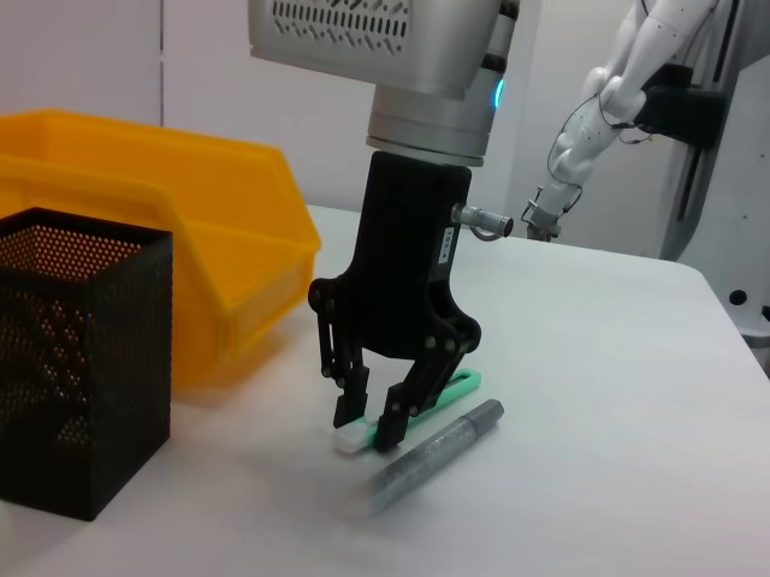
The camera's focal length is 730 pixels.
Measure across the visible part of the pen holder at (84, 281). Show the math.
Physical size ≈ 13.5 cm
Opposite edges: (86, 218), (86, 519)
Apparent size = 519 - 218 = 301 px
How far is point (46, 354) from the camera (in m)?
0.285
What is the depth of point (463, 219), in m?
0.314
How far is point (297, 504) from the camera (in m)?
0.335
